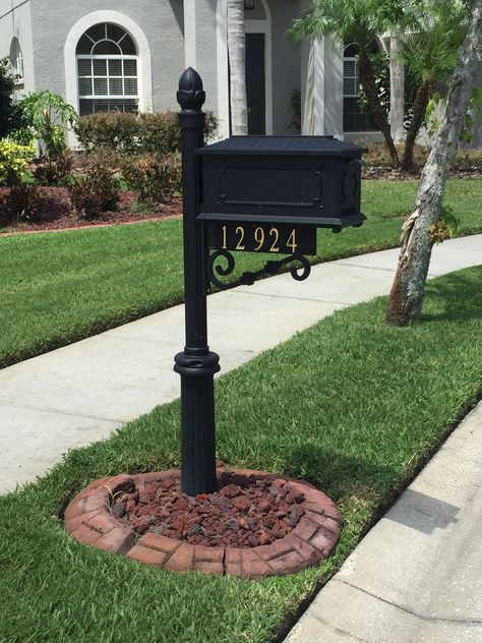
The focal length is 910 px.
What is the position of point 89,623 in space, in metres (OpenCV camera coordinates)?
(-0.51, 1.01, 3.07)

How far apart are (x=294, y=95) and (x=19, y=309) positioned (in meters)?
15.1

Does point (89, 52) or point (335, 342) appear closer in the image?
point (335, 342)

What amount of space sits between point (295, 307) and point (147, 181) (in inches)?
217

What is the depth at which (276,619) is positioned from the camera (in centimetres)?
315

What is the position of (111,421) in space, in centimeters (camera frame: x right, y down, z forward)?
(-73, 57, 516)

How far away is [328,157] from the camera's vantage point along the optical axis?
3.29 meters

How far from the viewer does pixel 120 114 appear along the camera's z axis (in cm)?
1730

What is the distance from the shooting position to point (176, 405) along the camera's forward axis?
523 centimetres

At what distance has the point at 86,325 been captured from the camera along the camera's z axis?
6.94 metres

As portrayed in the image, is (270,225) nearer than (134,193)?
Yes

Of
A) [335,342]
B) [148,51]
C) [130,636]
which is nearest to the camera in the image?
[130,636]

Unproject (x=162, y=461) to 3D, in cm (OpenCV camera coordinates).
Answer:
(-39, 69, 447)

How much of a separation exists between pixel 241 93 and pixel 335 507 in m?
11.3

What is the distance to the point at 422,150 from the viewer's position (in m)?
19.2

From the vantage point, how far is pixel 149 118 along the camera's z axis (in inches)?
684

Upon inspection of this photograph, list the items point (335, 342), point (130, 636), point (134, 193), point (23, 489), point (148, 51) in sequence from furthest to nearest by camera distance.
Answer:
point (148, 51) → point (134, 193) → point (335, 342) → point (23, 489) → point (130, 636)

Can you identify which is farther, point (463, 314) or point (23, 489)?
point (463, 314)

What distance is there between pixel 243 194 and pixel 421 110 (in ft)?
46.0

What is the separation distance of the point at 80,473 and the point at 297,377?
1.76 metres

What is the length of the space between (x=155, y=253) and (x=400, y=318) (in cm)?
366

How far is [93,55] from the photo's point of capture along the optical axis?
744 inches

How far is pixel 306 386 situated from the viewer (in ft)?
17.9
